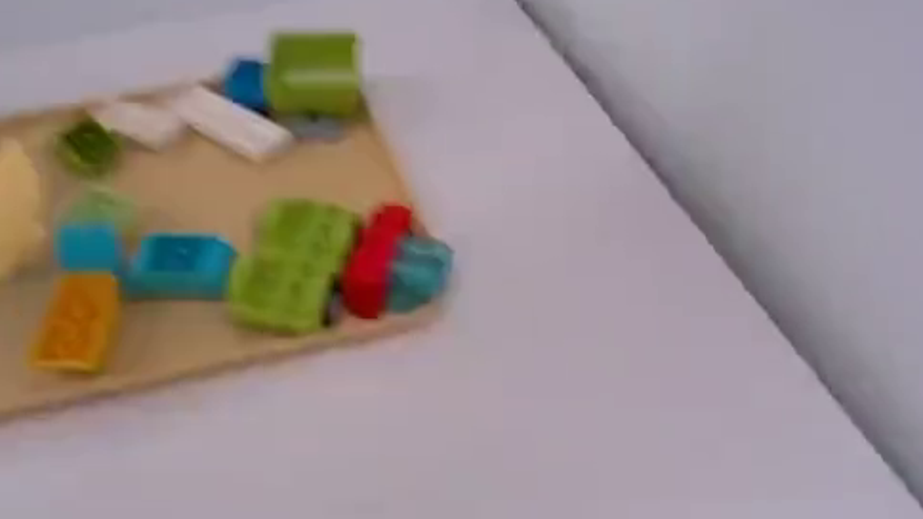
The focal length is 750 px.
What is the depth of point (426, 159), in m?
0.517
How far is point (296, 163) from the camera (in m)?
0.511
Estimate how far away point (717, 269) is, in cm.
44.6
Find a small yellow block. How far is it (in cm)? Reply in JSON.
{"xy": [77, 334], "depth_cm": 39.6}
